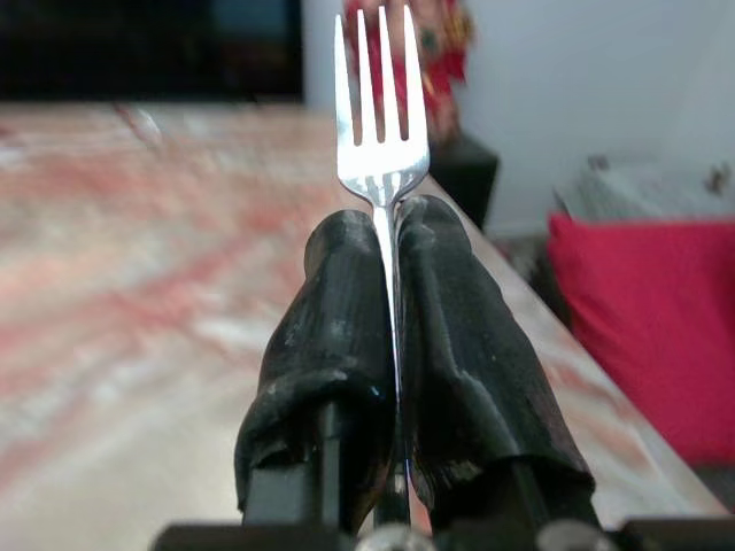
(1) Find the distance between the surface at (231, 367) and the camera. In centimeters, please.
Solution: Estimated at 28.5 cm.
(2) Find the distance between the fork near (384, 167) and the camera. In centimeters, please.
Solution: Estimated at 11.1 cm.
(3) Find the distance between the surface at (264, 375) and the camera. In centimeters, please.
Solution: Estimated at 7.3 cm.
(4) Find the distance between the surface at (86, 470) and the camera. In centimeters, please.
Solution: Estimated at 22.4 cm.
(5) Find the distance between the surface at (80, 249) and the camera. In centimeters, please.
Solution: Estimated at 38.0 cm.
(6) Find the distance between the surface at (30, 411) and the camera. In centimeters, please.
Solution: Estimated at 24.8 cm.
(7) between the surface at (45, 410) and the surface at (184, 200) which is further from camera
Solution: the surface at (184, 200)
